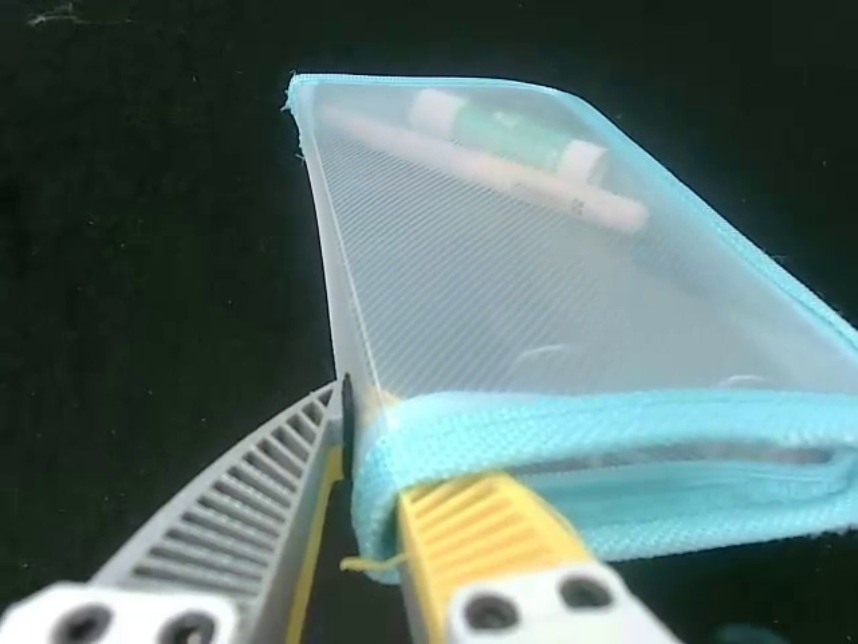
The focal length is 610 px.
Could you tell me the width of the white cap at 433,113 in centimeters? Probably around 1.8 centimetres.
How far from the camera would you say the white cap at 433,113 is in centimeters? The white cap at 433,113 sits about 26.0 centimetres away.
